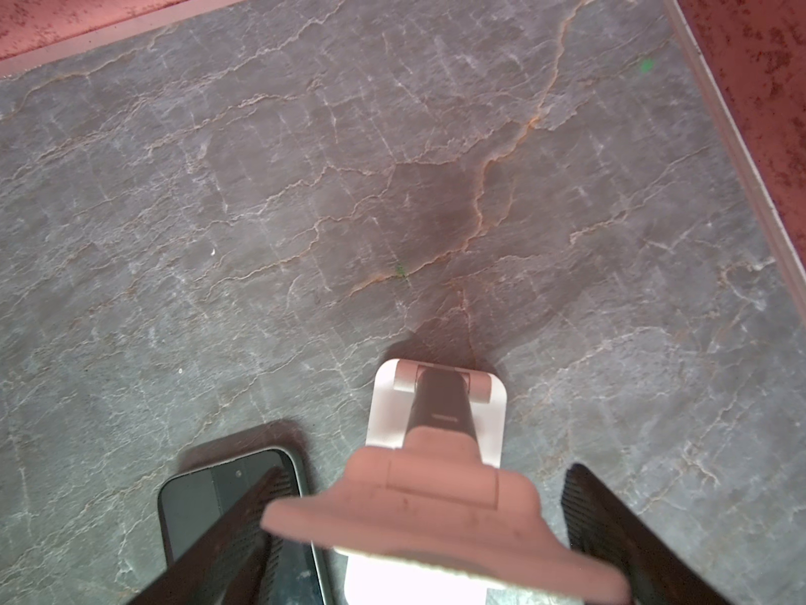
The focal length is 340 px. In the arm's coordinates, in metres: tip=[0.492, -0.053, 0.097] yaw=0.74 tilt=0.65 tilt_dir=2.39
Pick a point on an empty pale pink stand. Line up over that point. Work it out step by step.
Empty pale pink stand: at (390, 409)
Where the gripper would land: (428, 429)
Gap right in the picture: about -0.020 m
Gap up in the picture: about 0.010 m
Picture right, in the arm's axes = (cos(yaw), sin(yaw)) = (cos(0.74), sin(0.74)) = (0.738, 0.674)
Picture up, in the arm's axes = (-sin(yaw), cos(yaw)) = (-0.674, 0.738)
Move = gap right * picture right + gap up * picture up = -0.020 * (0.738, 0.674) + 0.010 * (-0.674, 0.738) = (-0.022, -0.006) m
Goal = tip + move = (0.492, -0.053) + (-0.022, -0.006) = (0.470, -0.059) m
Distance to move = sqrt((-0.022)^2 + (-0.006)^2) = 0.023 m
Lined up before the move (within 0.02 m)? 0.023 >= 0.02, so no
